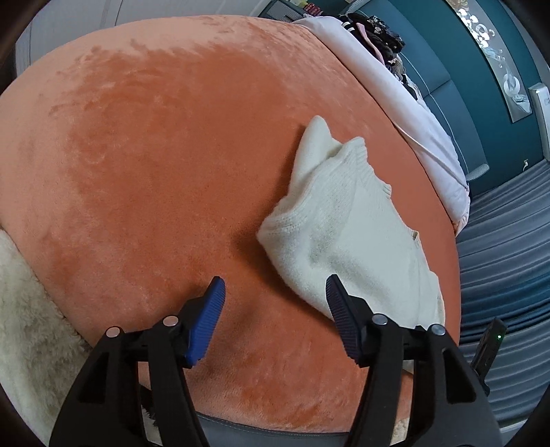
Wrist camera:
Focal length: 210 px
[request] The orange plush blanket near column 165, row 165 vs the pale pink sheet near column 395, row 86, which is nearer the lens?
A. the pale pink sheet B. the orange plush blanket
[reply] B
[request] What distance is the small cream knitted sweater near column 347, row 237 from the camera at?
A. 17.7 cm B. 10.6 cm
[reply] A
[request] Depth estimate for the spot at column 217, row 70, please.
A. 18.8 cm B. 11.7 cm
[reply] A
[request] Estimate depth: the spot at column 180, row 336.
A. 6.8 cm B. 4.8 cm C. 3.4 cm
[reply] A
